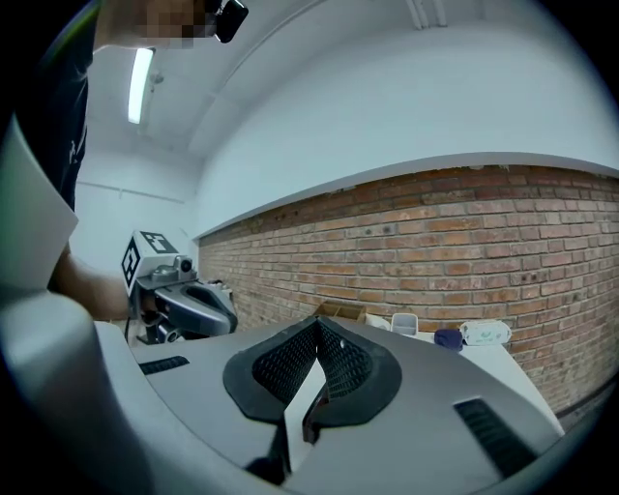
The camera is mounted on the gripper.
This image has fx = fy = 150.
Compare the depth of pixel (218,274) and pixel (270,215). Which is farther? pixel (218,274)
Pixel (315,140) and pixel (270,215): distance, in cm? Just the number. 60.5
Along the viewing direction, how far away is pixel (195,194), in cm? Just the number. 240.7
